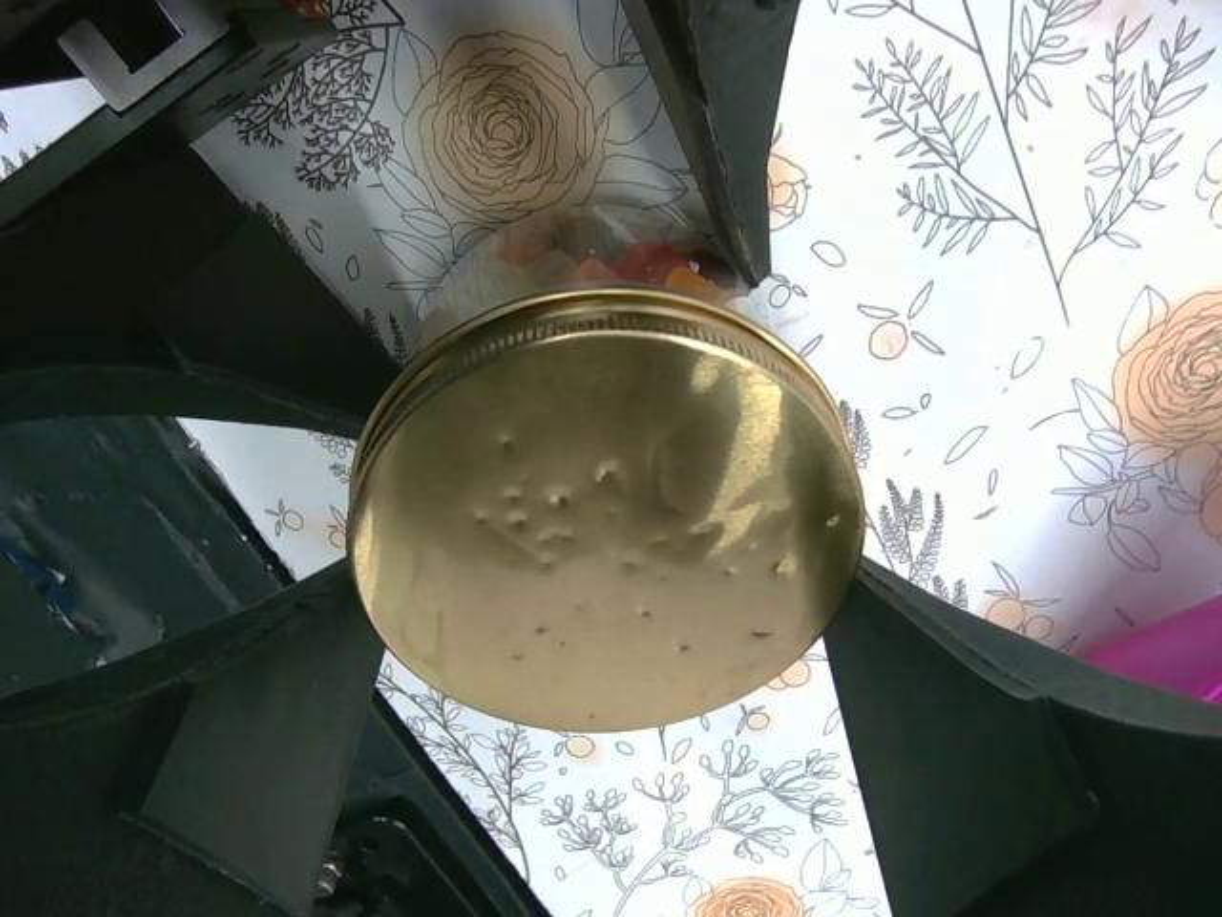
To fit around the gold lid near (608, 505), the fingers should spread 0.080 m.
